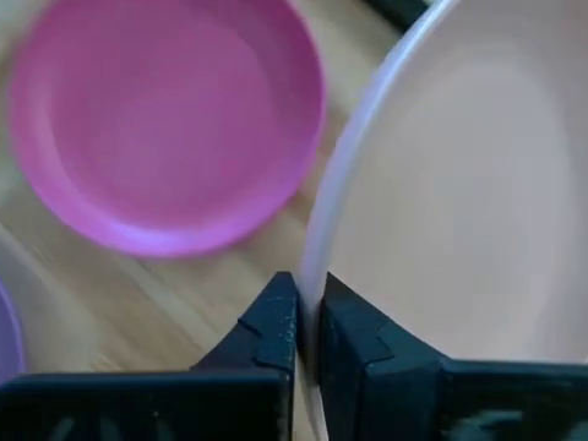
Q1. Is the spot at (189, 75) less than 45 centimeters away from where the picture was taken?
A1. yep

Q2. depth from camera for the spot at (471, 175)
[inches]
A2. approximately 5.9 inches

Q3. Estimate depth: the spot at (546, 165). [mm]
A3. approximately 170 millimeters

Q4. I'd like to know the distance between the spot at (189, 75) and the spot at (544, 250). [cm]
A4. approximately 23.1 centimeters

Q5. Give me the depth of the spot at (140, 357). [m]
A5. approximately 0.257 meters

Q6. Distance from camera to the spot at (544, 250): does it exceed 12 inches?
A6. nope

